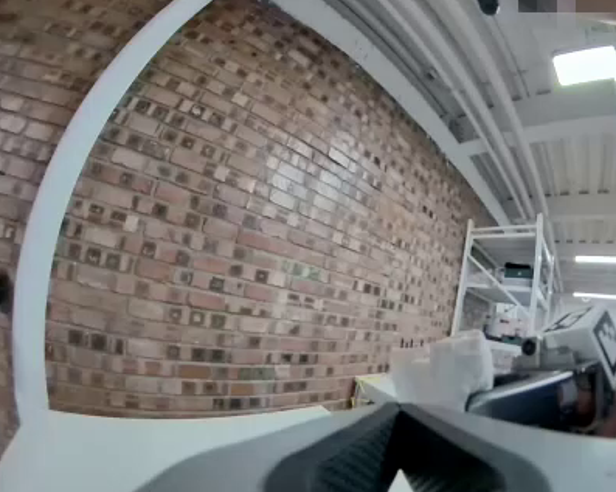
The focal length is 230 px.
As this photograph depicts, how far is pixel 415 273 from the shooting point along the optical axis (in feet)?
4.312

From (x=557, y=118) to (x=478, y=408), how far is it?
2.137 m

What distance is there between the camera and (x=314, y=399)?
3.009 feet

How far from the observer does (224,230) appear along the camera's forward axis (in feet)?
2.790

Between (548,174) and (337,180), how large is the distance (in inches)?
103.89

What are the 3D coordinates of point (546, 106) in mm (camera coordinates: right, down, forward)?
(1642, -1196, 1083)

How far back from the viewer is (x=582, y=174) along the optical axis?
1428mm

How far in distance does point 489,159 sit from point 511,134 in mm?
768

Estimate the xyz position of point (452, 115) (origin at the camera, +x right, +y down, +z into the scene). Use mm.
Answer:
(1252, -1310, 1849)

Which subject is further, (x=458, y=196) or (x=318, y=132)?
(x=458, y=196)

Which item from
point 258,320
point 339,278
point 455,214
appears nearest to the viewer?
point 258,320

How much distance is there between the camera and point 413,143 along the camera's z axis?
138.9 centimetres

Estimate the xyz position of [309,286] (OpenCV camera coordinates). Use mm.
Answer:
(3, 166, 979)

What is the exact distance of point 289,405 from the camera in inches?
34.00

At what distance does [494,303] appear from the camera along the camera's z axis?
1943mm

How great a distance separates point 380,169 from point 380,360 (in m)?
1.056

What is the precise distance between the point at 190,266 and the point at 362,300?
2.471 feet

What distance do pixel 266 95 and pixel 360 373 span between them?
1.336 meters

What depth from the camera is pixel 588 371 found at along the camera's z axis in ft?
0.240

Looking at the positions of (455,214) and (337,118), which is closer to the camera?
(337,118)

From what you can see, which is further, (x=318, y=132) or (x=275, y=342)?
(x=318, y=132)

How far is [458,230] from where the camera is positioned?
1617 millimetres

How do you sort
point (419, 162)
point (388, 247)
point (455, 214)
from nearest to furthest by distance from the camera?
point (388, 247) < point (419, 162) < point (455, 214)
